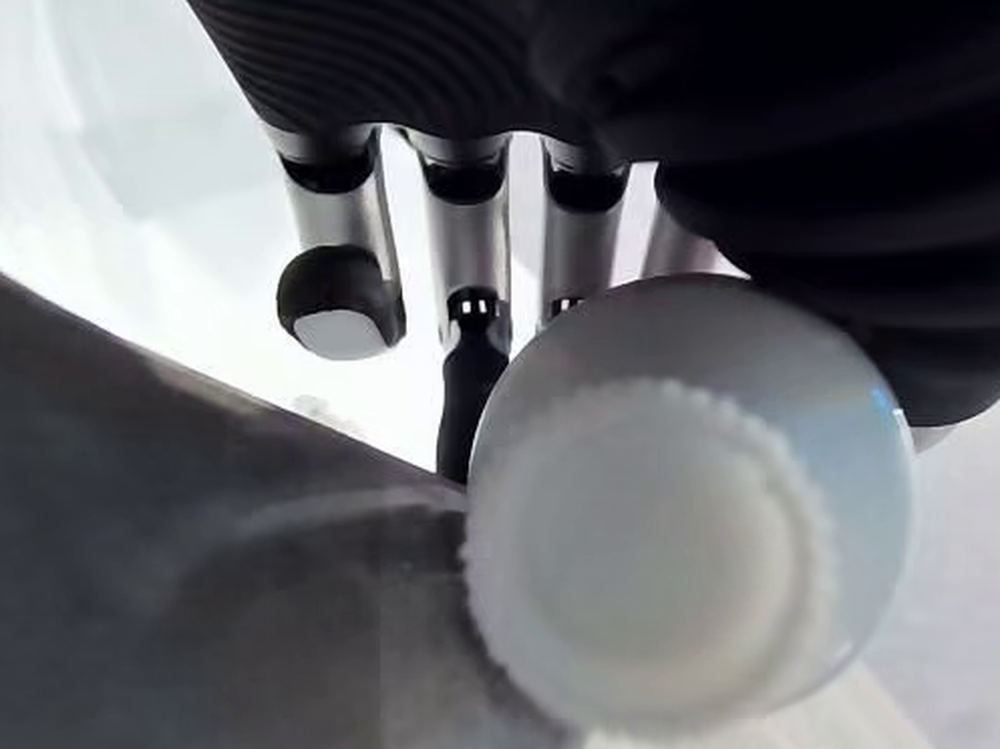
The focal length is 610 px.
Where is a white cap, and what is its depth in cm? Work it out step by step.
Position in the image: (650, 570)
Edges: (467, 576), (829, 535)
Size in pixels = √((829 − 467)² + (576 − 535)²) = 364 px
True size ≈ 4.3 cm
Distance from the camera = focal length × true size ÷ size in pixels = 610 × 4.3 ÷ 364 = 7.2 cm
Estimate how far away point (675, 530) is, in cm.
6.9
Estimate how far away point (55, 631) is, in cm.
6.1
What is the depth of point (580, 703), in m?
0.082
